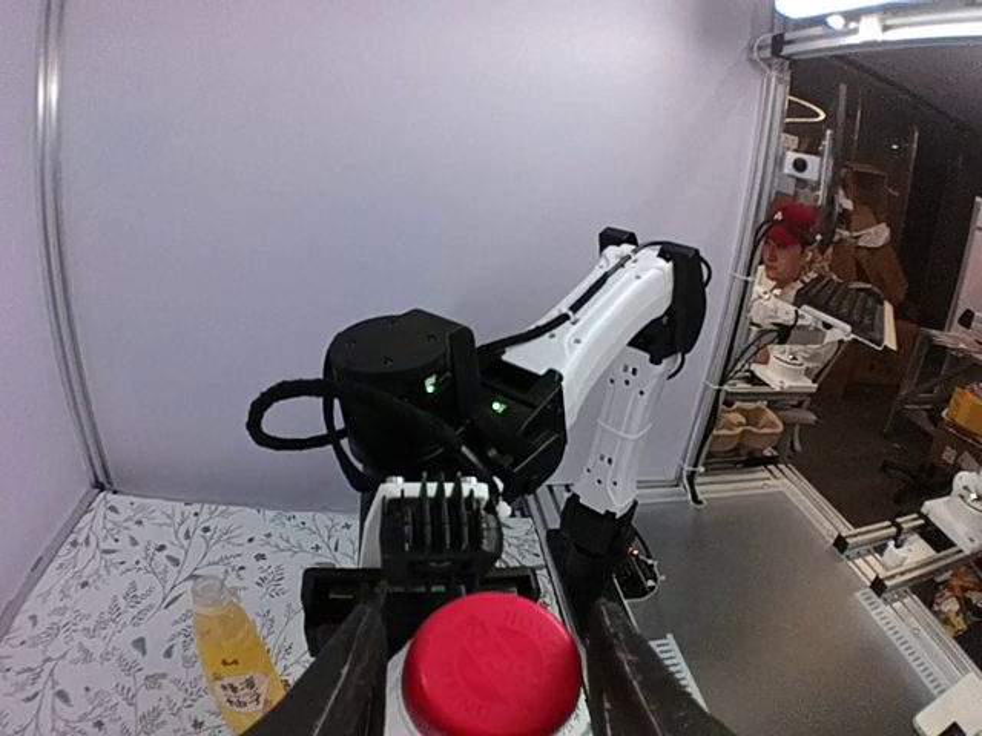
Scanning the photo from left to right, which object comes up first: the red cap at (493, 663) or the yellow-liquid bottle at (240, 673)? The yellow-liquid bottle
Putting the yellow-liquid bottle at (240, 673) and the red cap at (493, 663) in a lunchbox without changing their sideways order in the image, on which side does the red cap at (493, 663) end up: right or left? Right
By the rule that equal-sized things look smaller with distance, which of two equal-sized objects at these positions would seem largest, the yellow-liquid bottle at (240, 673) or the red cap at (493, 663)? The red cap
Flicking between left and right images of a stereo camera here, which would appear to jump less: the yellow-liquid bottle at (240, 673) or the red cap at (493, 663)? The yellow-liquid bottle
